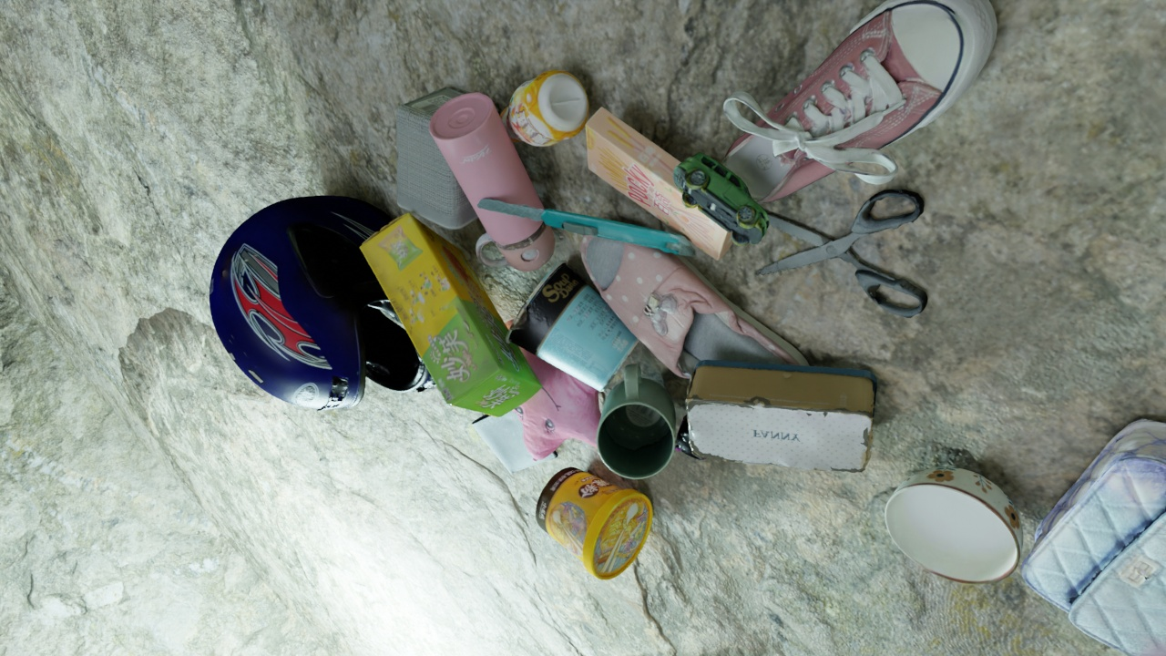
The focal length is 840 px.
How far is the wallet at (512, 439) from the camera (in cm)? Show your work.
Edge pixels: (485, 415), (529, 467)
Actual span ≈ 9.6 cm
Span in pixels = √((529 - 485)² + (467 - 415)²) = 68 px
Distance = focal length · actual span / span in pixels = 840 · 9.6 / 68 = 118.6 cm
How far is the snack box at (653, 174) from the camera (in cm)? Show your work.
Edge pixels: (584, 129), (730, 235)
Actual span ≈ 16.2 cm
Span in pixels = √((730 - 584)² + (235 - 129)²) = 180 px
Distance = focal length · actual span / span in pixels = 840 · 16.2 / 180 = 75.6 cm
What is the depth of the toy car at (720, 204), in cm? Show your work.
Edge pixels: (677, 164), (766, 230)
Actual span ≈ 8.9 cm
Span in pixels = √((766 - 677)² + (230 - 164)²) = 111 px
Distance = focal length · actual span / span in pixels = 840 · 8.9 / 111 = 67.4 cm
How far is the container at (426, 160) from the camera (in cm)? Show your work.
Edge pixels: (440, 89), (453, 230)
Actual span ≈ 15.0 cm
Span in pixels = √((453 - 440)² + (230 - 89)²) = 142 px
Distance = focal length · actual span / span in pixels = 840 · 15.0 / 142 = 88.7 cm
